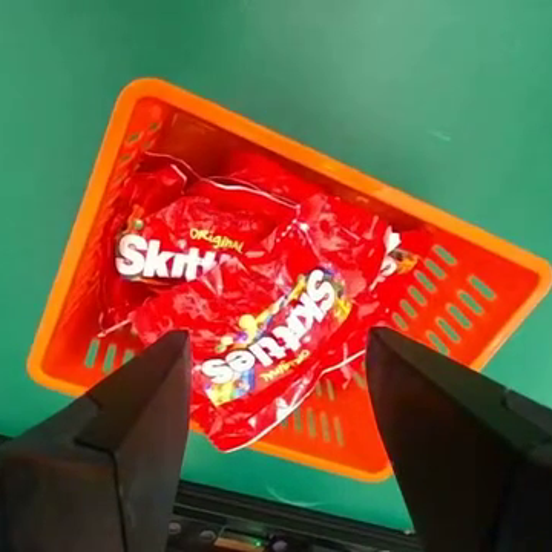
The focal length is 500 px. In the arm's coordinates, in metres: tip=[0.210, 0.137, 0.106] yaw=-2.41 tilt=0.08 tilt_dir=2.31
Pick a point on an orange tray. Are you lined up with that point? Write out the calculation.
Orange tray: at (460, 299)
Where the gripper would land: (257, 245)
Error right in the picture ≈ 0.079 m
Error up in the picture ≈ -0.025 m
Picture right, in the arm's axes = (cos(yaw), sin(yaw)) = (cos(-2.41), sin(-2.41)) = (-0.744, -0.668)
Picture up, in the arm's axes = (-sin(yaw), cos(yaw)) = (0.668, -0.744)
Move = error right × picture right + error up × picture up = 0.079 × (-0.744, -0.668) + (-0.025) × (0.668, -0.744) = (-0.075, -0.034) m
Target = tip + move = (0.210, 0.137) + (-0.075, -0.034) = (0.135, 0.103) m
Distance to move = √((-0.075)² + (-0.034)²) = 0.082 m
Lined up (within 0.02 m)? 0.082 ≥ 0.02, so no
